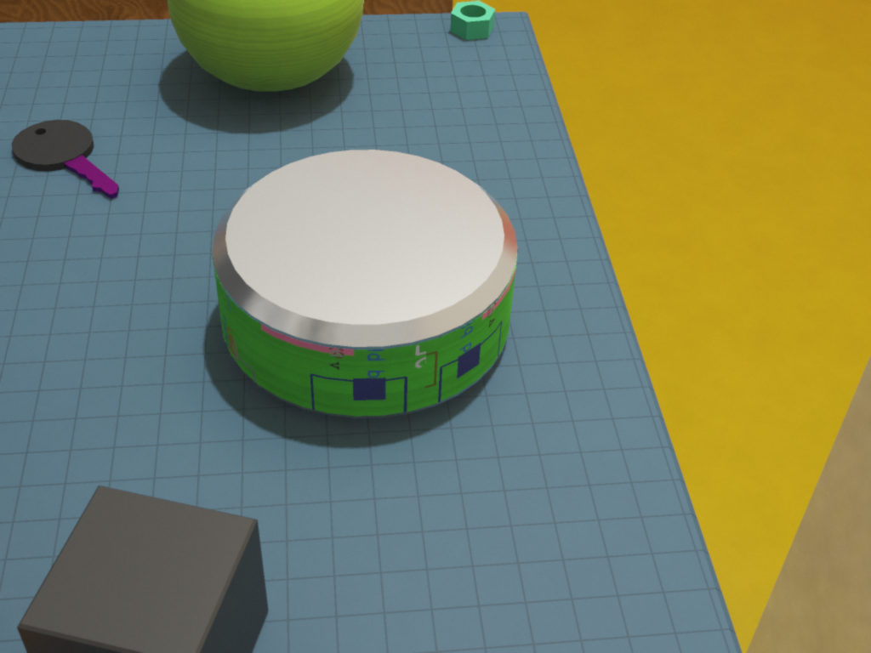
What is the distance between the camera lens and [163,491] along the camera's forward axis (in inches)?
11.53

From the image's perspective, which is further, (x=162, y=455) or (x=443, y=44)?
(x=443, y=44)

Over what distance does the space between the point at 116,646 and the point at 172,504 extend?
0.04 meters

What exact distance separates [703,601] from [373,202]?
0.14 metres

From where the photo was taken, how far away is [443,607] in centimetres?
27.1

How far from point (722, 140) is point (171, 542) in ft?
5.57

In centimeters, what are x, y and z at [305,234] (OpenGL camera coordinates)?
(-3.6, 2.5, -31.5)

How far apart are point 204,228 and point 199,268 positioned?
0.065 ft

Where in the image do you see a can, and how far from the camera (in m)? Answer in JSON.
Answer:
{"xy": [365, 282], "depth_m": 0.301}

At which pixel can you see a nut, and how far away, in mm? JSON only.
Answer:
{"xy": [472, 20], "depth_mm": 458}

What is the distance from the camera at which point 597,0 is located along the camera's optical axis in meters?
2.15

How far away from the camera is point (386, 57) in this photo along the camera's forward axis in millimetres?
452

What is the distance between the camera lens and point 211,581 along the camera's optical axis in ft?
0.76

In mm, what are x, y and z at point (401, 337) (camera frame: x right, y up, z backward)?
(-9, -3, -291)

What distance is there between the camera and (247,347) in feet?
1.01

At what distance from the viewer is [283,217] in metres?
0.32

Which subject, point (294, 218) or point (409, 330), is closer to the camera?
point (409, 330)

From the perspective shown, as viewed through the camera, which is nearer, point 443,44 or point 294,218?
point 294,218

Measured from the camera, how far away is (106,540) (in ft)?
0.78
